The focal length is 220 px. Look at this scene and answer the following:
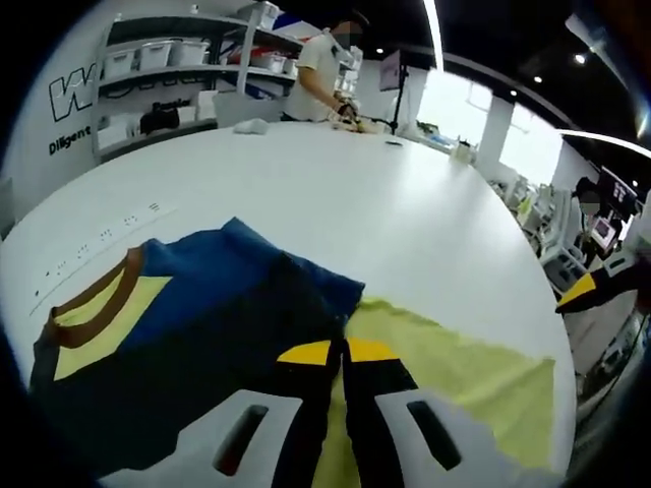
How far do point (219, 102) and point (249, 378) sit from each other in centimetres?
183.2

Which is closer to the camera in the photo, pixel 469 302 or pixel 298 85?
pixel 469 302

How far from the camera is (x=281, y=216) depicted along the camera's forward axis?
0.25 meters

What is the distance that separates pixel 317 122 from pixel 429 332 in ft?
4.80

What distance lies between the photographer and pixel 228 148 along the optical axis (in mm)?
478

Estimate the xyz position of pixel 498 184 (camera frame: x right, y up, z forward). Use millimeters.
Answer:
(4177, 1481, 3995)

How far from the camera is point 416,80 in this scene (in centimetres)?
386.7

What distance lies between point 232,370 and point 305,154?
499 millimetres

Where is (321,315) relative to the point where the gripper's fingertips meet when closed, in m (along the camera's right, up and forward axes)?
(-0.003, 0.005, 0.010)

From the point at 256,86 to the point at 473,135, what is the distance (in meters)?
4.72

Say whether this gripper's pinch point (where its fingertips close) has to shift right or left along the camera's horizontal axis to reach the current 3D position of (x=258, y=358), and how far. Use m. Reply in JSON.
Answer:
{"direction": "left", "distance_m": 0.039}

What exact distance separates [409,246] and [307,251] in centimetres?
11.8

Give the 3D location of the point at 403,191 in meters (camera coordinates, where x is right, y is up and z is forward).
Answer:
(0.140, 0.101, 0.390)

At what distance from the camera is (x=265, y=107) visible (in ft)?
3.52

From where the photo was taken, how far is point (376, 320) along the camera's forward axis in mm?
149

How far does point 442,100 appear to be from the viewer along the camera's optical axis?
3.80 meters

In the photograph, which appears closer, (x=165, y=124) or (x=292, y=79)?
(x=165, y=124)

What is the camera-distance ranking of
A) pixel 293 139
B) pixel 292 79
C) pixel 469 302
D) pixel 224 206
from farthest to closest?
1. pixel 292 79
2. pixel 293 139
3. pixel 224 206
4. pixel 469 302

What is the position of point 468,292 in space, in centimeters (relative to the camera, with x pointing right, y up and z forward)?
(14.4, -5.0, 18.9)

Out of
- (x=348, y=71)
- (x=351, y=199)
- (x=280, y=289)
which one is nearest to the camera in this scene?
(x=280, y=289)

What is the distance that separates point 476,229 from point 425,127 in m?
3.51

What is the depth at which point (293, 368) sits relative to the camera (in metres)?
0.08

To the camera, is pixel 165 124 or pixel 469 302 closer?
pixel 469 302

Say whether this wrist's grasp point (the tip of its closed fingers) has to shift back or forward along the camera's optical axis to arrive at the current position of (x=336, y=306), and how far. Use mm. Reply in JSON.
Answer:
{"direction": "forward", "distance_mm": 25}

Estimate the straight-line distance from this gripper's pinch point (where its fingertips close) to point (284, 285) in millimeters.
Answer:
43

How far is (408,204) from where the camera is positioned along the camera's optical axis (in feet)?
1.12

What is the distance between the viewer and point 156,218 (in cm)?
20.2
